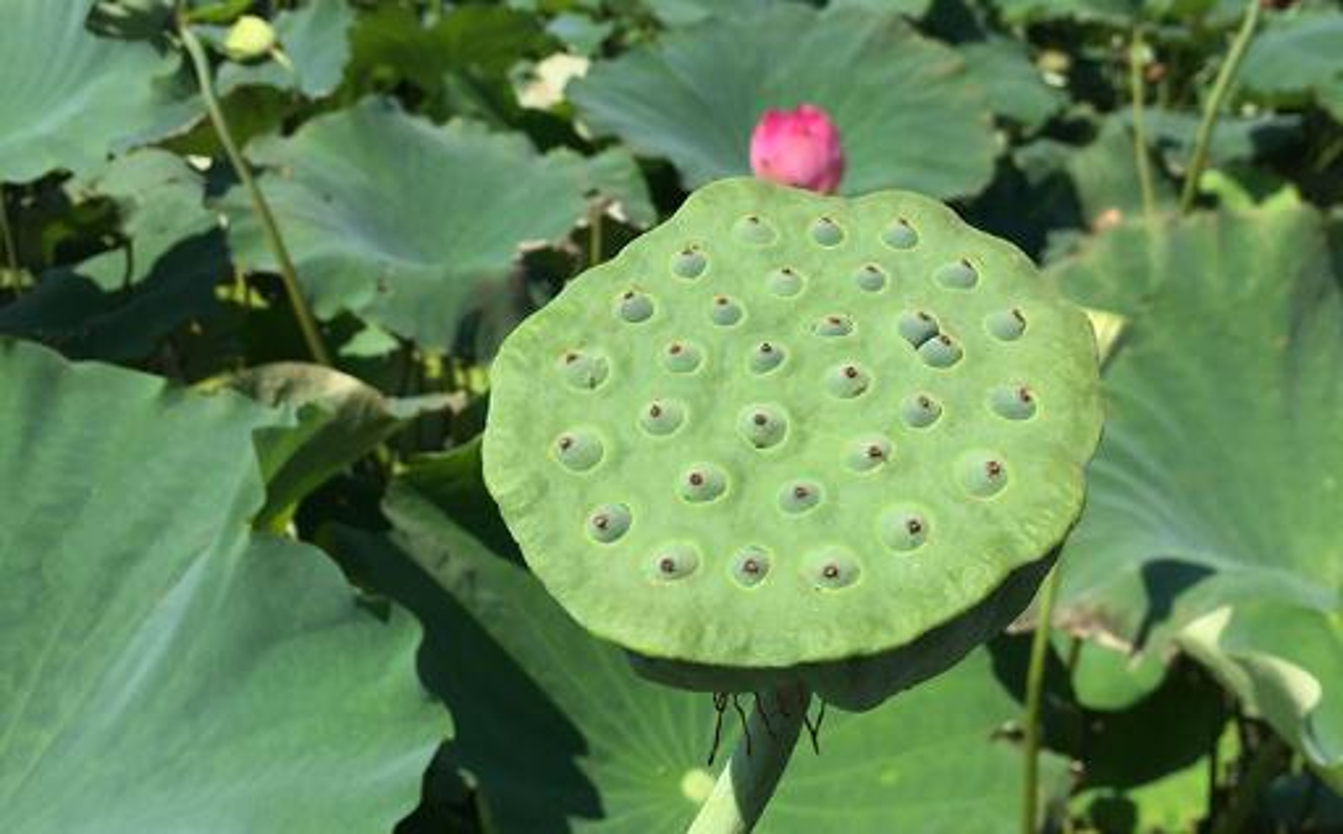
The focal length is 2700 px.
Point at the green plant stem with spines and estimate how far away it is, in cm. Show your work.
Location: (255, 195)
Edges: (179, 17), (326, 365)
Apparent size = sqrt((326 - 179)^2 + (365 - 17)^2) = 378 px
Physical size: about 34.8 cm
Depth = focal length * physical size / apparent size = 2700 * 34.8 / 378 = 248.6 cm
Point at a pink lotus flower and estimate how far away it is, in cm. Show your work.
Location: (798, 150)
Edges: (754, 132), (843, 169)
Apparent size = sqrt((843 - 754)^2 + (169 - 132)^2) = 96 px
Physical size: about 8.1 cm
Depth = focal length * physical size / apparent size = 2700 * 8.1 / 96 = 227.8 cm
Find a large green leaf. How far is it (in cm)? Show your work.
Location: (402, 213)
Edges: (232, 216), (583, 211)
Apparent size = sqrt((583 - 232)^2 + (216 - 211)^2) = 351 px
Physical size: about 35.8 cm
Depth = focal length * physical size / apparent size = 2700 * 35.8 / 351 = 275.4 cm
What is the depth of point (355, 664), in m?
1.87
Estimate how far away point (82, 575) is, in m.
1.91
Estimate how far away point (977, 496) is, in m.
1.36
